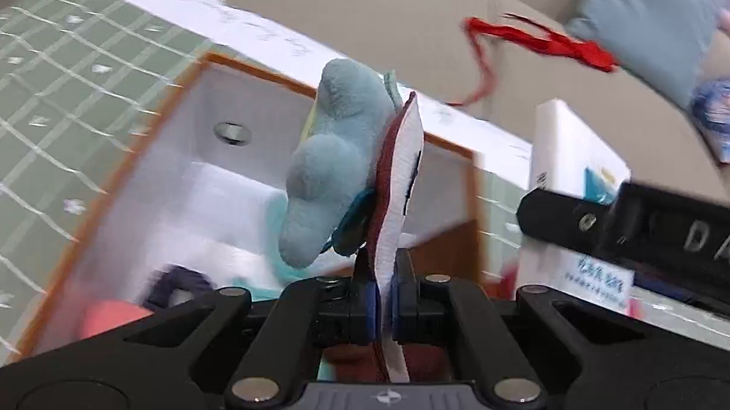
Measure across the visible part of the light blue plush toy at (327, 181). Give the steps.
Physical span ~ 5.6 cm
Edge pixels: (297, 269), (368, 68)
Span in the image = sqrt((368 - 297)**2 + (269 - 68)**2) = 213 px
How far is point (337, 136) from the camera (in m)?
0.111
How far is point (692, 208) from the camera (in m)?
0.074
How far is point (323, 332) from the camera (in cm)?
9.0
